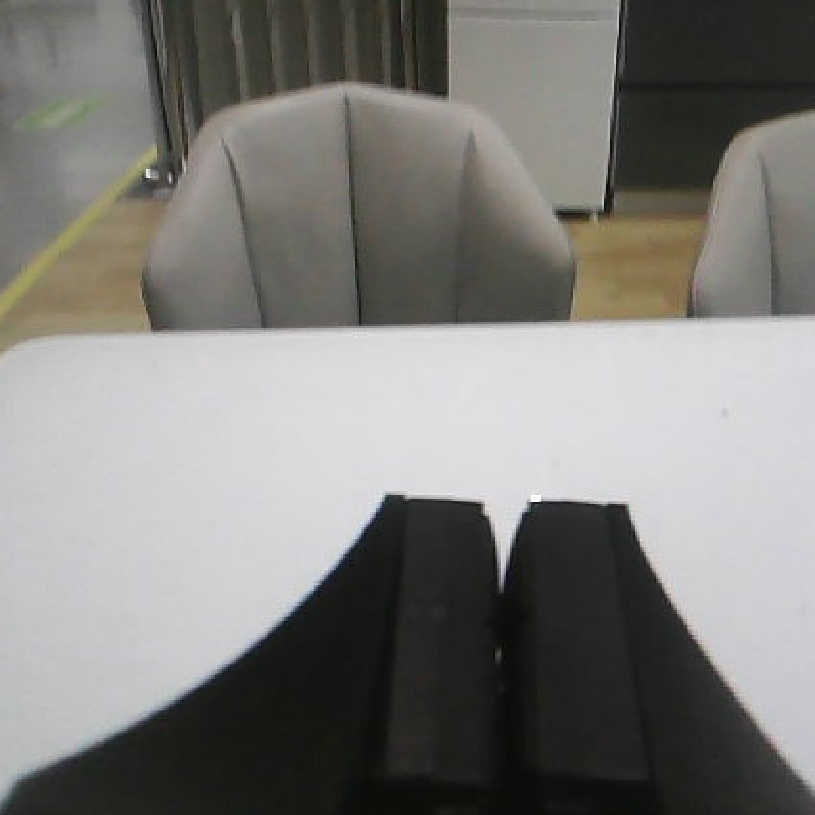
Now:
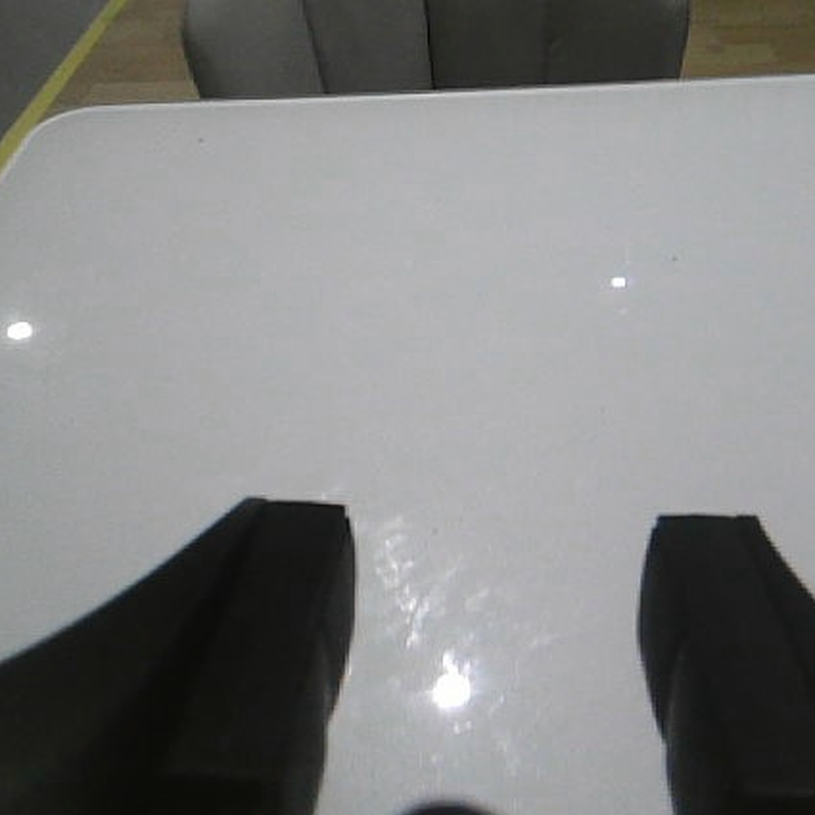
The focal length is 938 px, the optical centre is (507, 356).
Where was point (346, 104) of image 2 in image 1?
[285, 337]
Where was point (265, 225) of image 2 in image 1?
[211, 435]
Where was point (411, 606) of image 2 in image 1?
hidden
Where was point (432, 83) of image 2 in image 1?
[358, 321]
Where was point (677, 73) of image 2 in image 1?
[567, 318]
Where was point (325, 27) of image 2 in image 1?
[267, 274]
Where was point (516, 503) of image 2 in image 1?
hidden
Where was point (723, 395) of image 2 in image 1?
hidden
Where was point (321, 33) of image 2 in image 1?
[263, 278]
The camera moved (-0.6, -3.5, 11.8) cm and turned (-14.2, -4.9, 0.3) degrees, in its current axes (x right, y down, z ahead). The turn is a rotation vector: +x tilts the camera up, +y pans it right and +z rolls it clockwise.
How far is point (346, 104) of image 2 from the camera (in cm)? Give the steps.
Same point in image 1: (285, 337)
Lens distortion: small
Corrected for the turn = (285, 337) rotated by (14.2, 4.9, -0.3) degrees = (361, 102)
Shift in x = 361 - 346 = 15 px
Pixels from centre = 361 - 507 = -146 px
Depth = (focal length * move right - pixels from centre * move ahead) / shift = (938 * (-0.6) - (-146) * 11.8) / 15 = (-562.8 - (-1722.8)) / 15 = 1160 / 15 = 77.3 cm
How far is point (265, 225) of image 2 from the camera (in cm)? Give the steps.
Same point in image 1: (211, 435)
Lens distortion: small
Corrected for the turn = (211, 435) rotated by (14.2, 4.9, -0.3) degrees = (295, 203)
Shift in x = 295 - 265 = 30 px
Pixels from centre = 295 - 507 = -212 px
Depth = (focal length * move right - pixels from centre * move ahead) / shift = (938 * (-0.6) - (-212) * 11.8) / 30 = (-562.8 - (-2501.6)) / 30 = 1938.8 / 30 = 64.6 cm
